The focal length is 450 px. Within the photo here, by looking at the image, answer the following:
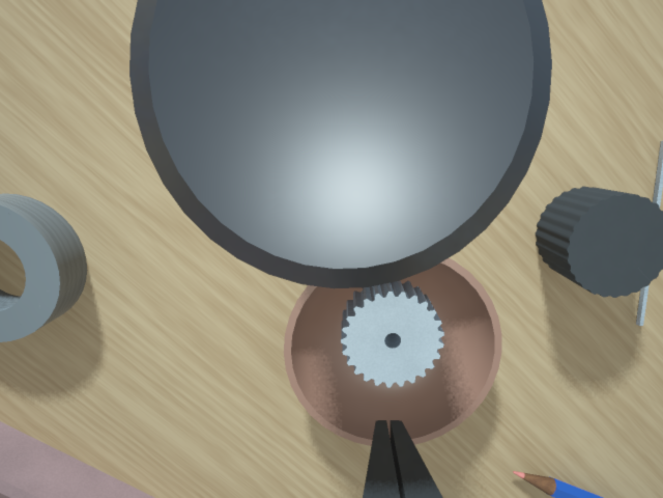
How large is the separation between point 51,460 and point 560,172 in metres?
0.264

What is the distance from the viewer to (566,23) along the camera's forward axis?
0.171 meters

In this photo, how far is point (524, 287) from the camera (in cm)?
19.6

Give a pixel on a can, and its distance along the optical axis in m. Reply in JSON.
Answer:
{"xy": [341, 126], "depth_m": 0.053}

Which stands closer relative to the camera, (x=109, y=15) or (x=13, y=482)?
(x=109, y=15)

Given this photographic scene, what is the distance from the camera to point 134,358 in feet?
0.686

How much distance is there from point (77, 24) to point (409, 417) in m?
0.210

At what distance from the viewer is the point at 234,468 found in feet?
0.726

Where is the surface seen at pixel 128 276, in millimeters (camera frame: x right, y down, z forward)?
(-88, 12, 200)

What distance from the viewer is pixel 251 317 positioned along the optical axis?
0.666ft

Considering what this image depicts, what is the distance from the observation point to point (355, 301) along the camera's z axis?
0.590 ft

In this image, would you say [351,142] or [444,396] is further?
[444,396]

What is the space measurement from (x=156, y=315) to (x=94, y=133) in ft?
0.264

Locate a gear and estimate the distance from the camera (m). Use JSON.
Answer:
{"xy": [383, 320], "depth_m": 0.175}

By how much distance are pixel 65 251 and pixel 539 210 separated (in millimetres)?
197

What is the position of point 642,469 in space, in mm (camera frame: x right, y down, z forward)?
(157, 111, 215)

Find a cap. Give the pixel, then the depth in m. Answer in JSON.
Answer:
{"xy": [604, 240], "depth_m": 0.160}

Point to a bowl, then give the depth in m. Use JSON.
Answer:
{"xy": [408, 403], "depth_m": 0.200}

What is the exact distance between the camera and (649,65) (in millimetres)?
173

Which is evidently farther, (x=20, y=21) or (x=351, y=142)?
(x=20, y=21)

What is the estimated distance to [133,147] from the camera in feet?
0.615
